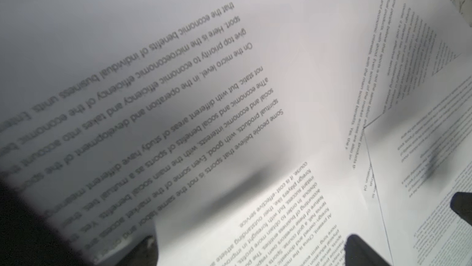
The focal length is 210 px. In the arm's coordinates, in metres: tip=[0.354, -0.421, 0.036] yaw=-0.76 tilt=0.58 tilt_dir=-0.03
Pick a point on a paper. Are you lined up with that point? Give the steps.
Paper: pixel (429, 143)
Spot straight below the gripper: (230, 223)
Error right in the image ≈ 0.204 m
Error up in the image ≈ 0.027 m
Image right, in the arm's axes = (cos(yaw), sin(yaw)) = (cos(-0.76), sin(-0.76)) = (0.725, -0.689)
Image up, in the arm's axes = (-sin(yaw), cos(yaw)) = (0.689, 0.725)
Move = error right × image right + error up × image up = 0.204 × (0.725, -0.689) + 0.027 × (0.689, 0.725) = (0.167, -0.121) m
Goal = tip + move = (0.354, -0.421) + (0.167, -0.121) = (0.521, -0.542) m
Distance to move = √(0.167² + (-0.121)²) = 0.206 m
Lined up (within 0.02 m)? 0.206 ≥ 0.02, so no
